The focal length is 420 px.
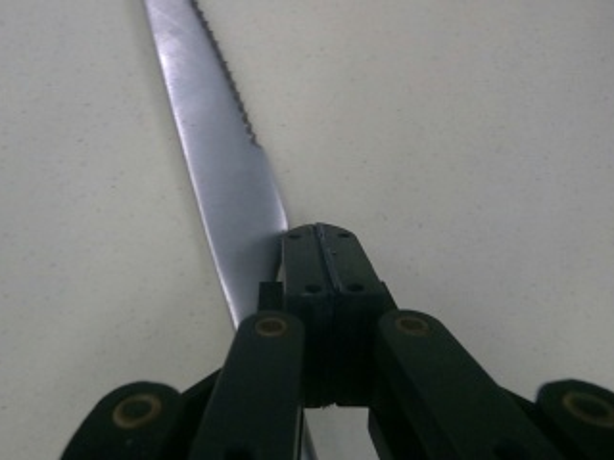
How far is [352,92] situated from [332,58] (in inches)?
0.48

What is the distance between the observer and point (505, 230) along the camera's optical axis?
0.13 m

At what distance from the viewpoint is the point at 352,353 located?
77 millimetres

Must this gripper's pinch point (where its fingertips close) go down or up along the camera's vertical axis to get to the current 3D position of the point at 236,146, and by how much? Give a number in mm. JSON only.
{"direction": "up", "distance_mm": 28}

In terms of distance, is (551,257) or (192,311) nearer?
(192,311)

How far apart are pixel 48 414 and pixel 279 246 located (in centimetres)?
7.2

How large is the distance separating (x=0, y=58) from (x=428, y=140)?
12.5 centimetres

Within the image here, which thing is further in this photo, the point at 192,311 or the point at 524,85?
the point at 524,85

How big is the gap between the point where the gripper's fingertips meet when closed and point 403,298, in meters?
0.03

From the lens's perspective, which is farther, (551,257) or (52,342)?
(551,257)

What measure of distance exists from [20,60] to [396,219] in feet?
0.38

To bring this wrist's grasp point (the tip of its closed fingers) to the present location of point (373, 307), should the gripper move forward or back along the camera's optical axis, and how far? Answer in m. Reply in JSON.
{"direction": "back", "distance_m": 0.039}

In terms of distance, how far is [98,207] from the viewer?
0.11 m

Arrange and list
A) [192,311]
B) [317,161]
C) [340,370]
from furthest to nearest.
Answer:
[317,161], [192,311], [340,370]

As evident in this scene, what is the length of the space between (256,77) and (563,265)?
0.362 ft

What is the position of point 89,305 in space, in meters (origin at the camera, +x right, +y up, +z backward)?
(-0.057, -0.020, -0.106)

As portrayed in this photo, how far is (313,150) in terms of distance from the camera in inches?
4.82

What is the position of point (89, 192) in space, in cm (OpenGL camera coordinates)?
(-5.9, 1.0, -11.0)

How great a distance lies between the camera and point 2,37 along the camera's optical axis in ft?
0.36

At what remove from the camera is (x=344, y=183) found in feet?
0.40

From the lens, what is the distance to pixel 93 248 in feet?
0.35

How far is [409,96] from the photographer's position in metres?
0.13

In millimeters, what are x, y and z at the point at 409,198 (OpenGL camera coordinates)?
(30, 9, -126)

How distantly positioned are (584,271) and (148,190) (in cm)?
13.4

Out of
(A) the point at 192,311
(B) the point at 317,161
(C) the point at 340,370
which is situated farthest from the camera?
(B) the point at 317,161

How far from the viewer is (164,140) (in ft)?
0.34

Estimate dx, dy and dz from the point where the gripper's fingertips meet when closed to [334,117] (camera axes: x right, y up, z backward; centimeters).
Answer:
(0.5, 4.1, -1.1)
